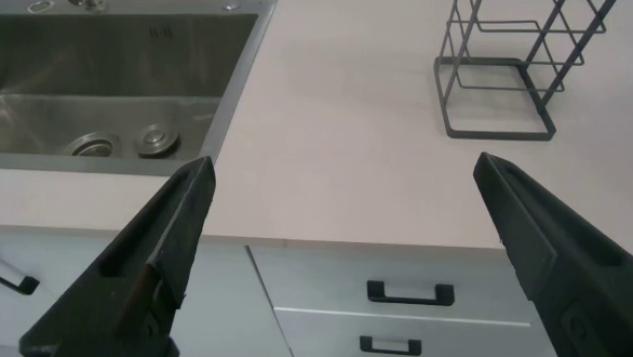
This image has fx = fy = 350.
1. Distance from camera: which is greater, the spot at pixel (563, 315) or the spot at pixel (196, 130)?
the spot at pixel (196, 130)
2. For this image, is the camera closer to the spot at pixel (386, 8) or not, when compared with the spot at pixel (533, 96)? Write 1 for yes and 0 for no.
0
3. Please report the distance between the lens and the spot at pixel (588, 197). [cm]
34.7 cm
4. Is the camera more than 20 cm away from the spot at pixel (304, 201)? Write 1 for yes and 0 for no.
1
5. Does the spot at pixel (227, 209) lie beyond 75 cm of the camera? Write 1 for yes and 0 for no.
0
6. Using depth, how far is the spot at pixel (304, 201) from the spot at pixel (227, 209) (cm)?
7.6 cm
